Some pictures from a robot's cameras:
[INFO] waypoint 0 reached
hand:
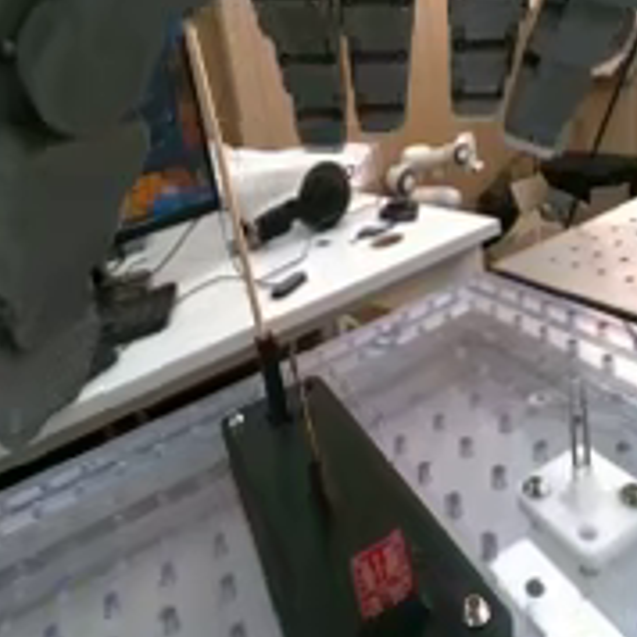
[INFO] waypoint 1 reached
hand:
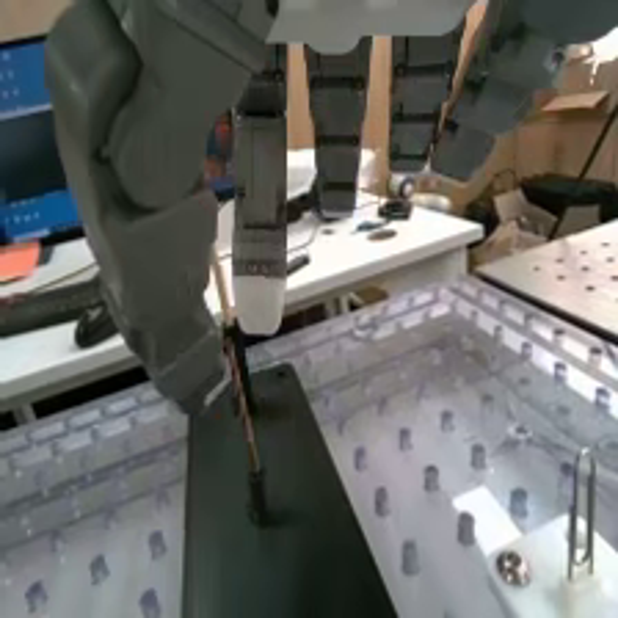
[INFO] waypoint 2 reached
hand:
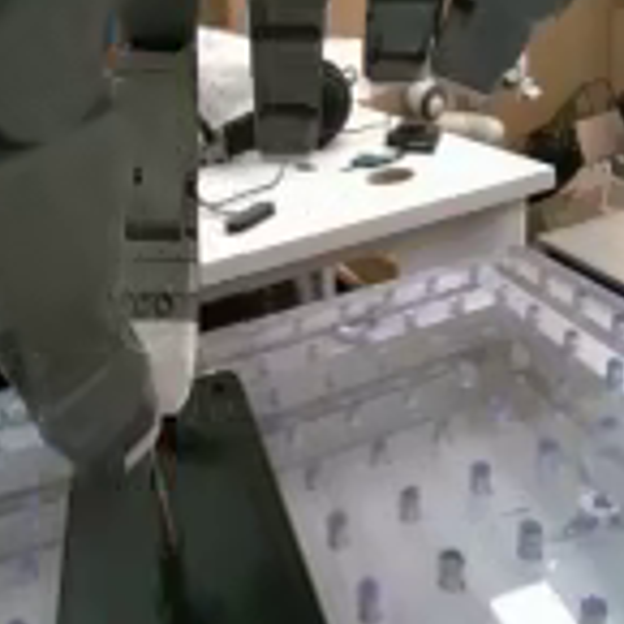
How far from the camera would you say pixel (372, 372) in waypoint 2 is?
10.2 in.

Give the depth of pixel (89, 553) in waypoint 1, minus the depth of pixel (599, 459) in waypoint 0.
-1.2 in.

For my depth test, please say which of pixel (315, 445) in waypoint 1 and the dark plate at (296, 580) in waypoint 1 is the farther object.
Pixel (315, 445) in waypoint 1.

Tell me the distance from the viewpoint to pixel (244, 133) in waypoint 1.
5.8 in.

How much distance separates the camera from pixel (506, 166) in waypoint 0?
120.1 in.

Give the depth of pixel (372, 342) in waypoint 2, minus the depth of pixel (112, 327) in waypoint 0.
-18.9 in.

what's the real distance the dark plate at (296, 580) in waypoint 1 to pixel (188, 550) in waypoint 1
1.9 in.

